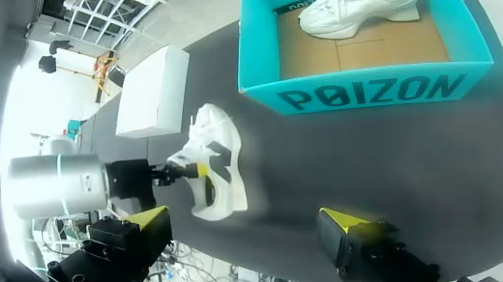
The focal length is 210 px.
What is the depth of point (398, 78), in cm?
20.7
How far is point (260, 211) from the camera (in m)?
0.443
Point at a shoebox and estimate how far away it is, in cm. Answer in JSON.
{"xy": [295, 86], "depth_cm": 27.8}
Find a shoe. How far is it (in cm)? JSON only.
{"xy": [213, 145], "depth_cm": 45.5}
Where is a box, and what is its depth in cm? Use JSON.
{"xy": [153, 89], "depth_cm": 60.5}
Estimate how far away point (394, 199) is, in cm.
28.7
